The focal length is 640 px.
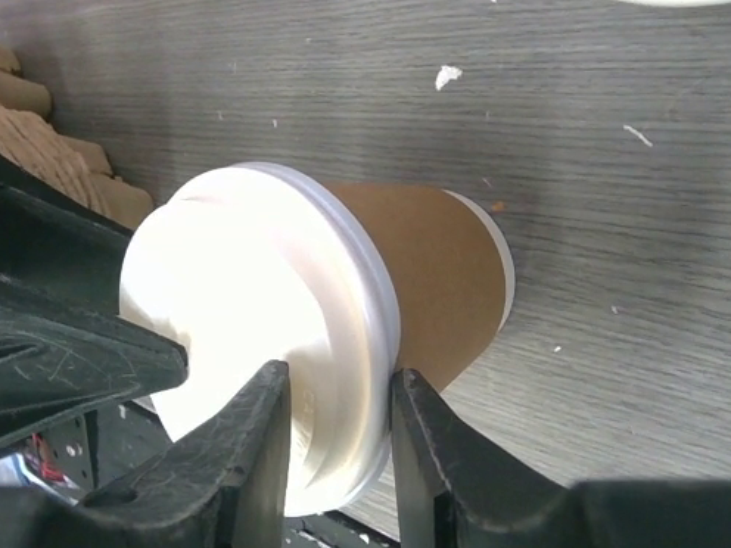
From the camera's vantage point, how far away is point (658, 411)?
0.631 feet

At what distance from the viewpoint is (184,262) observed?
0.155 metres

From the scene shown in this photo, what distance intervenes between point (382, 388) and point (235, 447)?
1.98 inches

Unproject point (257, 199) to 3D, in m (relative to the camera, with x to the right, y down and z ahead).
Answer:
(-0.025, -0.017, 0.148)

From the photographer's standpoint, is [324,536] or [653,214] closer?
[653,214]

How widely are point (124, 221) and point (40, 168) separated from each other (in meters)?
0.050

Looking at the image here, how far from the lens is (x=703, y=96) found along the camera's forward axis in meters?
0.169

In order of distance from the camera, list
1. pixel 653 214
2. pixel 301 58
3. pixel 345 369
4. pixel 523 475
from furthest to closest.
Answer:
1. pixel 301 58
2. pixel 653 214
3. pixel 345 369
4. pixel 523 475

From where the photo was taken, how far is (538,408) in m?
0.217

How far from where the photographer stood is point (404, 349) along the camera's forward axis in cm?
14.8

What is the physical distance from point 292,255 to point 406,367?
0.123ft

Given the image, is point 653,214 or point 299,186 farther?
point 653,214

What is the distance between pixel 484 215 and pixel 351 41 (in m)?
0.082

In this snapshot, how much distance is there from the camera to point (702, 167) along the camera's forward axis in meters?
0.173

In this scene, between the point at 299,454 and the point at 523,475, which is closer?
the point at 523,475

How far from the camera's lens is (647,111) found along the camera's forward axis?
0.178 meters

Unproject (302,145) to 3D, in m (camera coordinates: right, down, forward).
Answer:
(-0.025, -0.052, 0.259)

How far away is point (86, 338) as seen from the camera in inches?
6.17

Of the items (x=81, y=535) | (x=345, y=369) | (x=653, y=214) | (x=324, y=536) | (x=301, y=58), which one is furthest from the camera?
(x=324, y=536)

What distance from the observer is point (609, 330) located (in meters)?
0.197

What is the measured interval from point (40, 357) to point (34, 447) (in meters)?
0.362

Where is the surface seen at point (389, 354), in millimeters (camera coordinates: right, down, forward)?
(5, 18, 140)

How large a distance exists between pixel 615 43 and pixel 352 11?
0.095 metres
